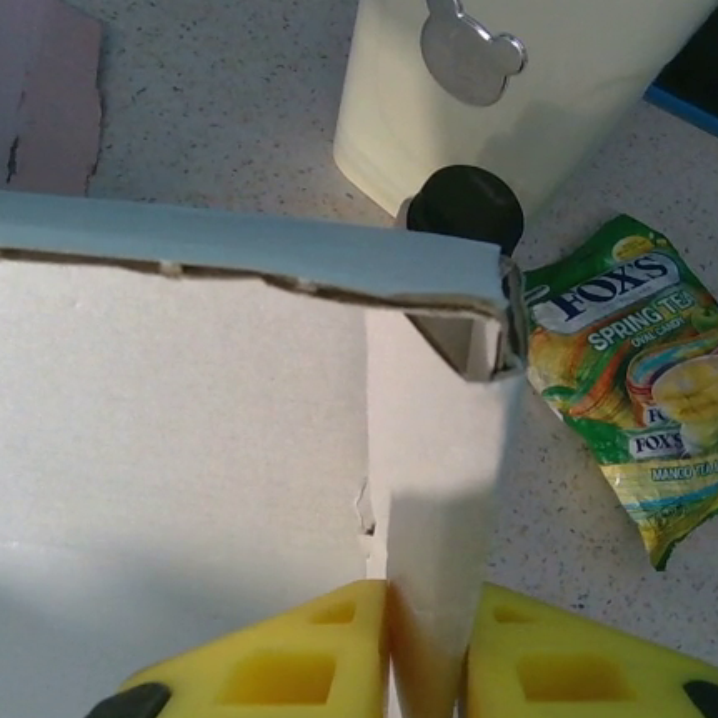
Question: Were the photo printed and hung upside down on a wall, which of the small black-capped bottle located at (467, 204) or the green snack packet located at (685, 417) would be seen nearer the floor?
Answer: the small black-capped bottle

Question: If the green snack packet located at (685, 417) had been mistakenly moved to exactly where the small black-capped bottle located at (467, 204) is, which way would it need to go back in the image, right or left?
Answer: right

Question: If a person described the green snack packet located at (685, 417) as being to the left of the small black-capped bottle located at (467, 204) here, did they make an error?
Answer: yes

